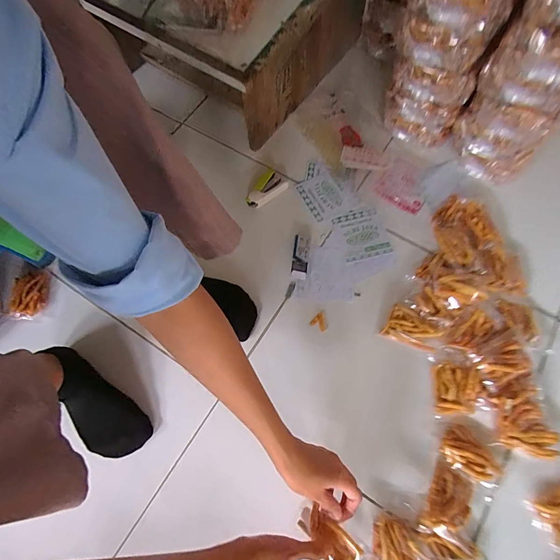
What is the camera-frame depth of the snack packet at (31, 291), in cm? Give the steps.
Opposite edges: (31, 269), (30, 318)
Actual size across the line of sight ≈ 8.3 cm
Apparent size = sqrt((31 - 30)^2 + (318 - 269)^2) = 49 px
Focal length ≈ 340 px
Depth = focal length * actual size / apparent size = 340 * 8.3 / 49 = 57.6 cm
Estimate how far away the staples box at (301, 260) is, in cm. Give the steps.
Opposite edges: (303, 235), (297, 279)
Actual size across the line of sight ≈ 7.7 cm
Apparent size = sqrt((303 - 297)^2 + (279 - 235)^2) = 44 px
Depth = focal length * actual size / apparent size = 340 * 7.7 / 44 = 59.5 cm
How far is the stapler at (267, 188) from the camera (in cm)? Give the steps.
Opposite edges: (246, 203), (284, 176)
Actual size across the line of sight ≈ 8.9 cm
Apparent size = sqrt((284 - 246)^2 + (203 - 176)^2) = 47 px
Depth = focal length * actual size / apparent size = 340 * 8.9 / 47 = 64.4 cm
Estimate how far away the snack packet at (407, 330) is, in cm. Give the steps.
Opposite edges: (386, 317), (438, 338)
Actual size across the line of sight ≈ 8.9 cm
Apparent size = sqrt((438 - 386)^2 + (338 - 317)^2) = 56 px
Depth = focal length * actual size / apparent size = 340 * 8.9 / 56 = 54.0 cm
